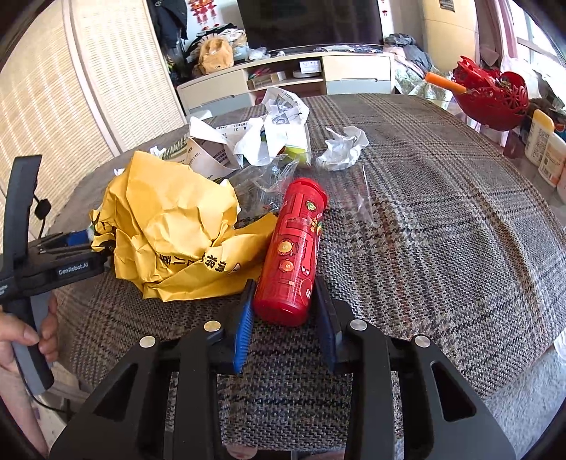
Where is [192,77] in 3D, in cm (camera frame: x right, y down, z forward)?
(-66.5, -115.2, 120.9)

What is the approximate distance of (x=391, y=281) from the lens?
0.12 meters

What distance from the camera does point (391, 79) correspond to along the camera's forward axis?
3.413ft

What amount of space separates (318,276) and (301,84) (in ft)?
4.99

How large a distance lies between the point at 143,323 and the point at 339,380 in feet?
0.44

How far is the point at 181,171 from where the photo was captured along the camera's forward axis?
0.363ft

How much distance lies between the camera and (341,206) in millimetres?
166

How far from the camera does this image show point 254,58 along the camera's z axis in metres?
1.07

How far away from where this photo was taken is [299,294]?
0.10 m

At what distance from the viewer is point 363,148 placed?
20.4cm

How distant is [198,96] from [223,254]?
5.025 ft

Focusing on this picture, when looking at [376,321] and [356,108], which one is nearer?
[376,321]

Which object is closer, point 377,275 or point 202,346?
point 202,346

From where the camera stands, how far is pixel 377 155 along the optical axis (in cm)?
20.8

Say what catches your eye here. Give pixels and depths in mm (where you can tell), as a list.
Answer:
- red basket [491, 99]
- red tube [293, 247]: 109 mm
- white paper ball [343, 147]: 203 mm
- yellow envelope [169, 230]: 99 mm

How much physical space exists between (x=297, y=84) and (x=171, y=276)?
5.029 feet

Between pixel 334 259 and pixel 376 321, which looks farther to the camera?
pixel 334 259

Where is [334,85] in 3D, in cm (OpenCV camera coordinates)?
(33.2, -93.7, 113.2)
